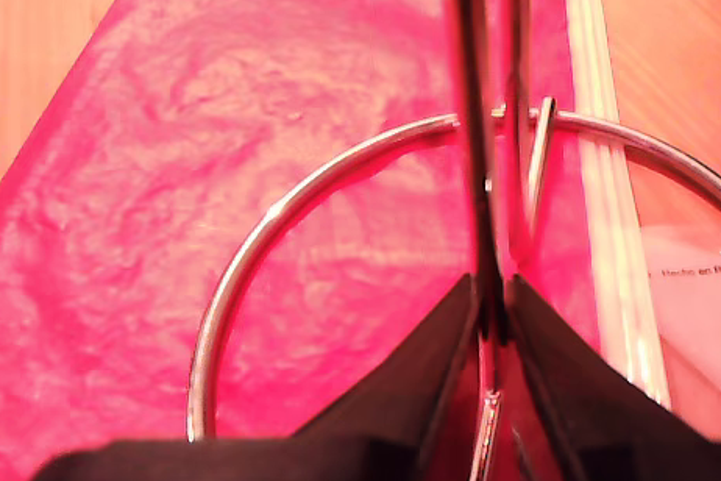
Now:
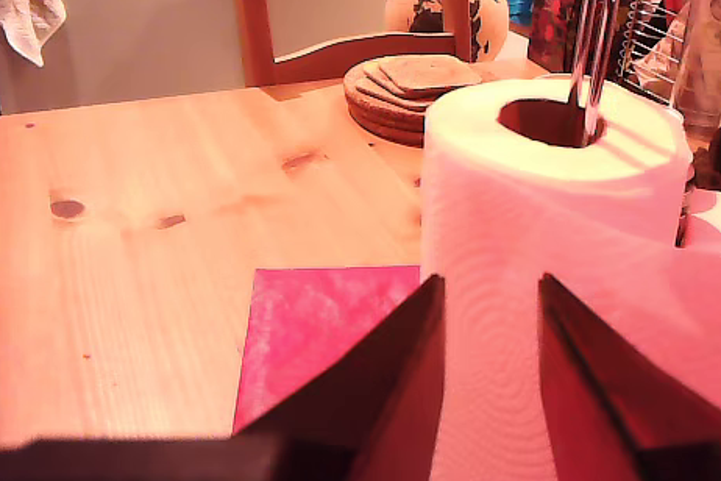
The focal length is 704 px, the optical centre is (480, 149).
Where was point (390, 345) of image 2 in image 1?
on the gripper
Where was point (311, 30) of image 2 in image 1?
out of view
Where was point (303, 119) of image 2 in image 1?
out of view
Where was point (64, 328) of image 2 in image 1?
out of view
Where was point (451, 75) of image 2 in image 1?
out of view
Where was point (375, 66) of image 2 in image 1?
out of view
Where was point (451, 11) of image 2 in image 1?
out of view
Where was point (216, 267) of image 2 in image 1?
out of view
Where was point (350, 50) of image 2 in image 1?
out of view
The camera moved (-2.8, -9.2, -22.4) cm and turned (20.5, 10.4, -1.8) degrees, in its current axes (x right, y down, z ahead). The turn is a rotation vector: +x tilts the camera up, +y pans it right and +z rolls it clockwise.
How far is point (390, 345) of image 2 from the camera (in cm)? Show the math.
In image 1: it moves with the camera, so can't triangulate
Depth: about 10.1 cm
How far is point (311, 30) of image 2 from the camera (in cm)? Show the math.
In image 1: out of view, so can't triangulate
Depth: about 193.4 cm
